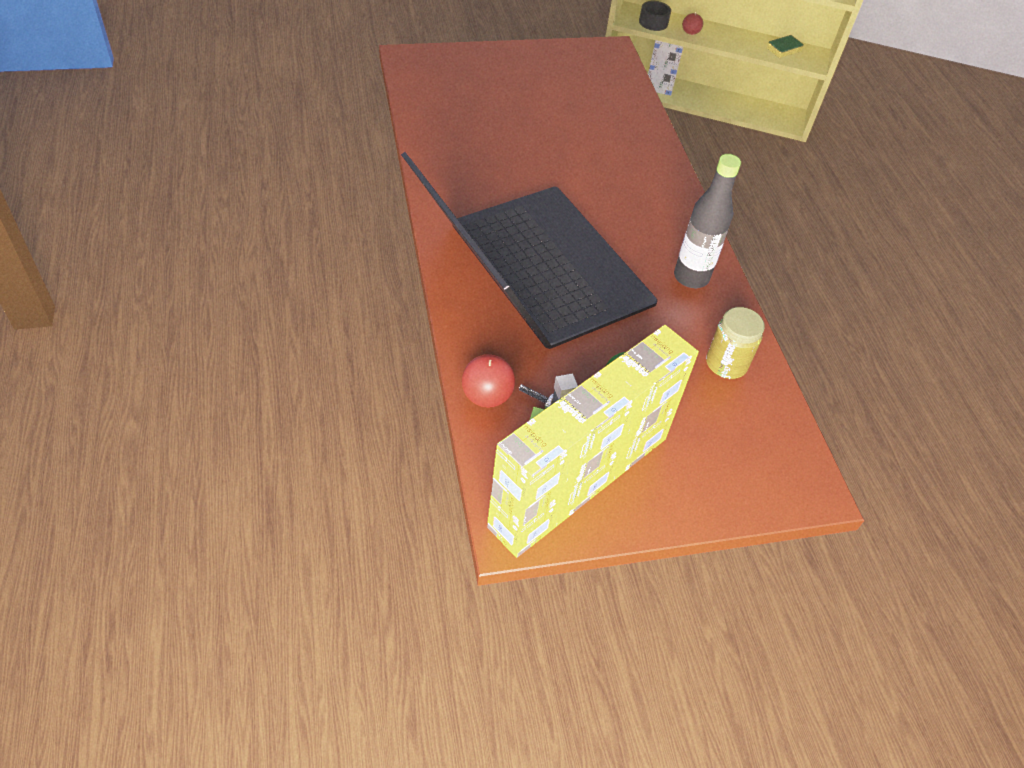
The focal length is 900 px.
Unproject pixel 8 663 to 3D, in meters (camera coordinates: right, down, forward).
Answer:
(-0.965, 0.536, 1.733)

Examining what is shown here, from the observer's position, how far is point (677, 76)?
10.161 ft

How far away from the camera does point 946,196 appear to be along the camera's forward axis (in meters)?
2.848

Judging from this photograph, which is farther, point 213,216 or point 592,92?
point 213,216

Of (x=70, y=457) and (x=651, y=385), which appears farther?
(x=70, y=457)

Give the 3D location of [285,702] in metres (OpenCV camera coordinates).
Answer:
(-0.433, 0.610, 1.729)

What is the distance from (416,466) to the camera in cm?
207.8

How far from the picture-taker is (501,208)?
1.521 meters

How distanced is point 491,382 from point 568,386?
11.5 cm

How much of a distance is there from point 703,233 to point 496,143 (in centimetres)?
47.2

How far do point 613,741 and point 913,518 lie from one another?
2.968 ft

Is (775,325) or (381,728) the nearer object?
(381,728)

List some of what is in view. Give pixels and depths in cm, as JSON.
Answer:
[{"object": "laptop", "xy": [550, 264], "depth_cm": 144.7}, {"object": "bottle", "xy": [708, 227], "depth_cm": 135.7}]

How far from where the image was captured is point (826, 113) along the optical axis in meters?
3.074

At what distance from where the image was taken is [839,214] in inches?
108.34

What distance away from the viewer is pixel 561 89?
1.766 metres

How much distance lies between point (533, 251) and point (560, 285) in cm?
8.3

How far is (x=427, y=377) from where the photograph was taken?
2240mm
